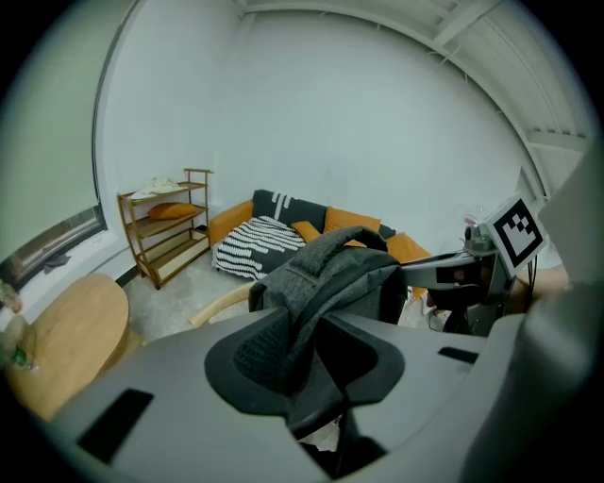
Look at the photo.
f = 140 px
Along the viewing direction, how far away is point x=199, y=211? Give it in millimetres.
1194 millimetres from the camera.
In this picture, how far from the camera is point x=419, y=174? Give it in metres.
It's roughly 1.296 metres from the lens.
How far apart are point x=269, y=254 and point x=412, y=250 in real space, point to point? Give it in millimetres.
Somewhere around 1259 millimetres.
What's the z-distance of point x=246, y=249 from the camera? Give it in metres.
Roughly 1.044 metres.
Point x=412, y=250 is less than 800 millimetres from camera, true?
no
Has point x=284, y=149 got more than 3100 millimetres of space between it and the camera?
no
